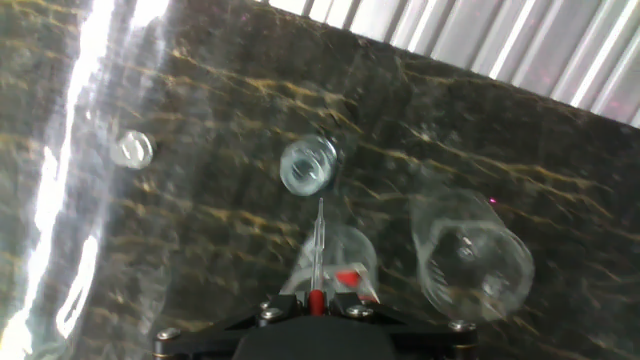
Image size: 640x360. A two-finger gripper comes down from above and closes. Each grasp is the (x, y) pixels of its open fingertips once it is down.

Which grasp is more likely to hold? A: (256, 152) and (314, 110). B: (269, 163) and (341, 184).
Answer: B

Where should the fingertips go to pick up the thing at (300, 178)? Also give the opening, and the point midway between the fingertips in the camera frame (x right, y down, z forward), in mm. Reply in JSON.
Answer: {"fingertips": [[276, 148], [338, 182]], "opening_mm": 63, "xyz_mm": [-14, -9, 405]}

